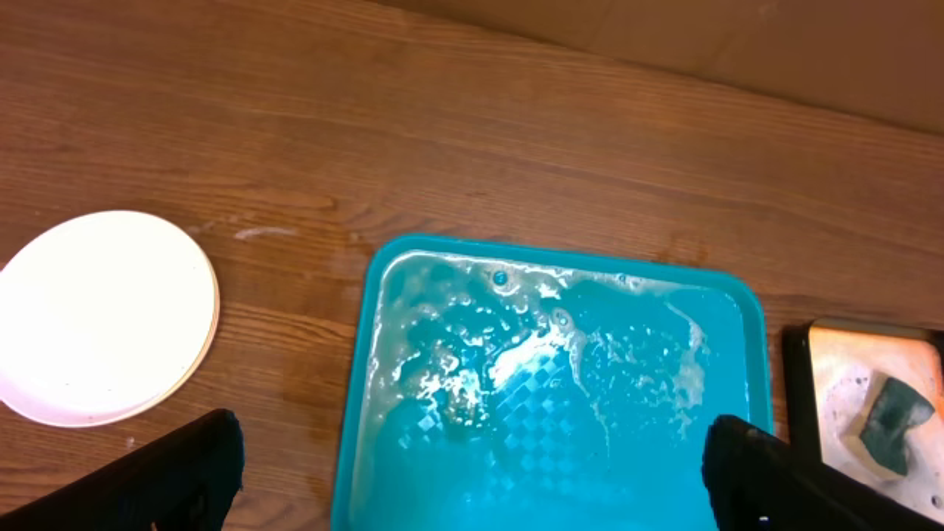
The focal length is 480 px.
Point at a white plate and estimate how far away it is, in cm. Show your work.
Pixel: (109, 294)
Edges: (109, 211), (109, 421)
Size in pixels = 421 − 211 = 210 px
True size ≈ 18.4 cm
Depth = focal length × true size / size in pixels = 480 × 18.4 / 210 = 42.1 cm
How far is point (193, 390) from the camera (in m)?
0.423
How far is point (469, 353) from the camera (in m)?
0.462
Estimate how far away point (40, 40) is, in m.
0.492
